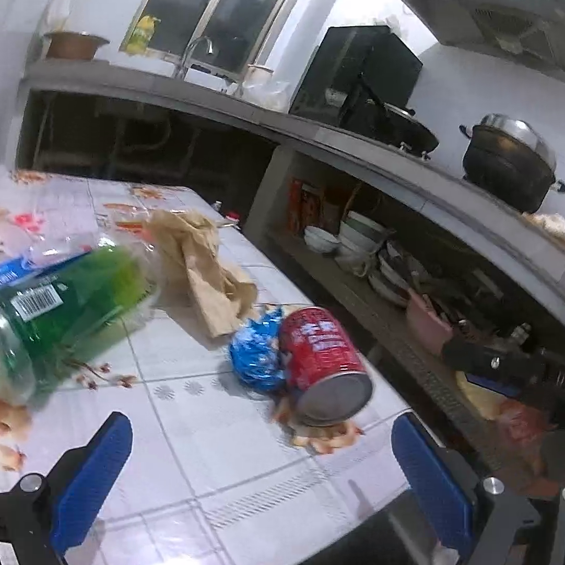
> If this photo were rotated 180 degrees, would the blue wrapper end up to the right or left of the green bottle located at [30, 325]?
Left
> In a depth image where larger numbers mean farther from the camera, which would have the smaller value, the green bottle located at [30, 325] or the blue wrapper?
The green bottle
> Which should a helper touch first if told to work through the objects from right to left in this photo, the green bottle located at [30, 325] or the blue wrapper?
The blue wrapper
